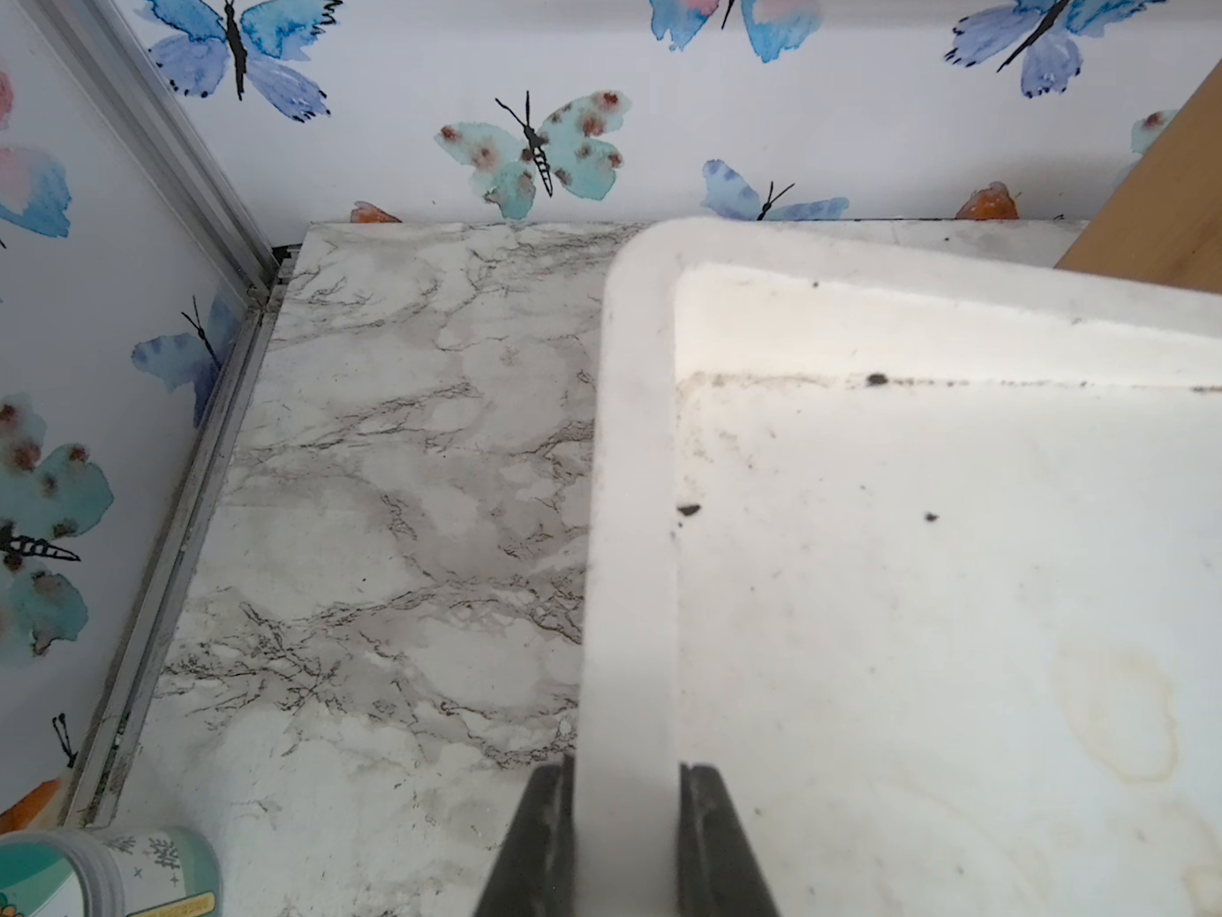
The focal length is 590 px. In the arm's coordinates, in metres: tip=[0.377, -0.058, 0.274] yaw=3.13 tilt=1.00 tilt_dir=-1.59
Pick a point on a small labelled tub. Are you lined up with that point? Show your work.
Small labelled tub: at (63, 900)
Going straight down, the gripper lands at: (613, 787)
Offset right in the image ~ -0.217 m
Offset up in the image ~ -0.029 m
Image right, in the arm's axes = (cos(yaw), sin(yaw)) = (cos(3.13), sin(3.13)) = (-1.000, 0.012)
Image up, in the arm's axes = (-sin(yaw), cos(yaw)) = (-0.012, -1.000)
Move = offset right * image right + offset up * image up = -0.217 * (-1.000, 0.012) + (-0.029) * (-0.012, -1.000) = (0.217, 0.026) m
New position = tip + move = (0.377, -0.058) + (0.217, 0.026) = (0.594, -0.032) m
Length of the move = sqrt(0.217**2 + 0.026**2) = 0.219 m
Lined up (within 0.02 m)? 0.219 >= 0.02, so no
